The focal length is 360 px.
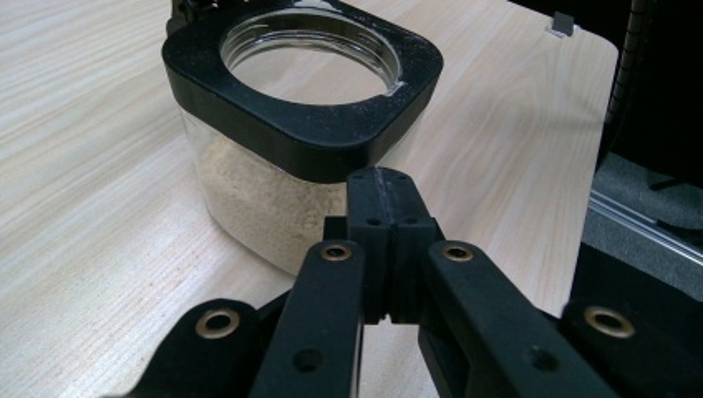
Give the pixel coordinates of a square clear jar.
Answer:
[274,166]

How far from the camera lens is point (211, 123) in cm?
10.6

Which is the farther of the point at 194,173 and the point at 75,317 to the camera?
the point at 194,173

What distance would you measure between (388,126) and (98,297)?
0.425 feet

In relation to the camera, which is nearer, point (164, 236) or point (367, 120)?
point (367, 120)

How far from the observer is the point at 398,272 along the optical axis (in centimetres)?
7.8

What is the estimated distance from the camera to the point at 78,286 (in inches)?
5.52

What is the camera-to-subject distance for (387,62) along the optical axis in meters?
0.126

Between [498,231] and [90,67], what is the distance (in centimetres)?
26.1

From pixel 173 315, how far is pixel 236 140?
8.0 centimetres

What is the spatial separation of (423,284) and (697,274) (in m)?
1.315

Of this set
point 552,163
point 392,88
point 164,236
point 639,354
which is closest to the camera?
point 639,354

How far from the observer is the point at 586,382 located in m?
0.043

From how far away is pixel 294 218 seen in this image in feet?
0.398

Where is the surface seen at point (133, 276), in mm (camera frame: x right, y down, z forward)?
(-89, 31, 146)

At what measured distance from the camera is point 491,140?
23.6 cm

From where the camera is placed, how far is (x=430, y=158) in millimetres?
216

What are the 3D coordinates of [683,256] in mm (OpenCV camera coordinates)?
(945, 161, 1016)
